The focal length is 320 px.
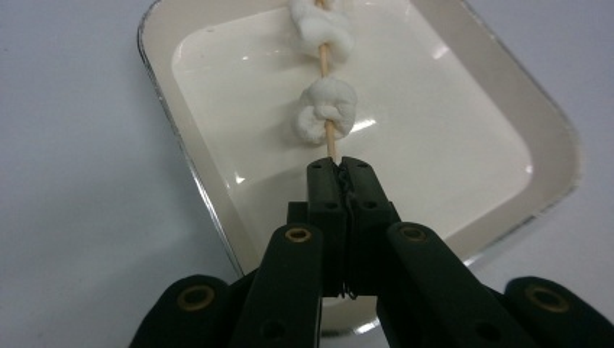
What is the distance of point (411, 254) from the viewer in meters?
0.063

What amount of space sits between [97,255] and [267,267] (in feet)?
0.269

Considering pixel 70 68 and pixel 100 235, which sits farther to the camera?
pixel 70 68

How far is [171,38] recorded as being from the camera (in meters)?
0.139

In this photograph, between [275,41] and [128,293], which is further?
[275,41]

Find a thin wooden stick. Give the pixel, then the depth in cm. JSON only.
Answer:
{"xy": [323, 61], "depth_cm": 13.9}

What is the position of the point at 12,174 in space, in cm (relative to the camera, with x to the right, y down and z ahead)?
(-10.9, 0.0, 11.5)

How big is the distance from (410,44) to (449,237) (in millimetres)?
101

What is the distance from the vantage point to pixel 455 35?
161mm

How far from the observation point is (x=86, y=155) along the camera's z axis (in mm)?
122

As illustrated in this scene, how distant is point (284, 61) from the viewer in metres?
0.149

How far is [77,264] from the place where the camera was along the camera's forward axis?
10.7 cm

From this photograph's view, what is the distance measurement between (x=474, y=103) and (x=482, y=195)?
1.88 inches

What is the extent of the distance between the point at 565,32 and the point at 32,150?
0.919ft

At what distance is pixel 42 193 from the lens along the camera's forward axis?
114 mm

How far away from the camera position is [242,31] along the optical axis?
15.3cm

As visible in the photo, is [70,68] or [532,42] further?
[532,42]

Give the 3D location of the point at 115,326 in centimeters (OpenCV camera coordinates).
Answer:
(-6.3, 5.0, 10.2)
